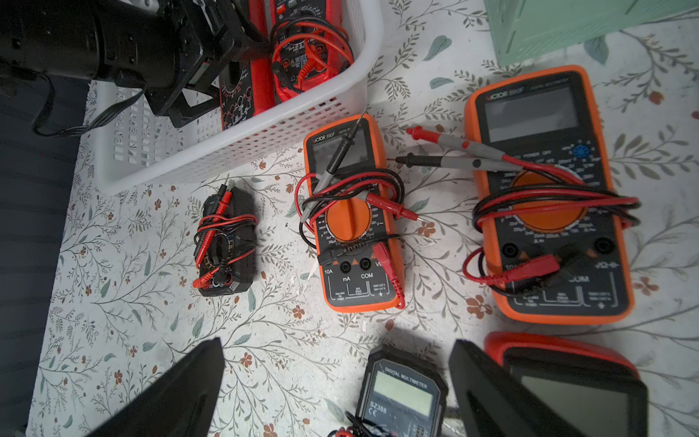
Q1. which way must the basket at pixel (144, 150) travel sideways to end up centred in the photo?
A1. right

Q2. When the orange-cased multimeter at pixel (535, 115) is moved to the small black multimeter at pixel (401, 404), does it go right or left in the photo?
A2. left

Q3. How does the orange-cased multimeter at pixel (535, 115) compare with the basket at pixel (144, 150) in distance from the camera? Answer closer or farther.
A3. closer

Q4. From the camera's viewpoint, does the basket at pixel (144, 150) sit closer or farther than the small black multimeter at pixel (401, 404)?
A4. farther

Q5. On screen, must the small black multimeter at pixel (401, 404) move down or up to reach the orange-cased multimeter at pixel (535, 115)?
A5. up

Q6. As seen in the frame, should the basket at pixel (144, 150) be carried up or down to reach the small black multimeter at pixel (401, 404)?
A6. down

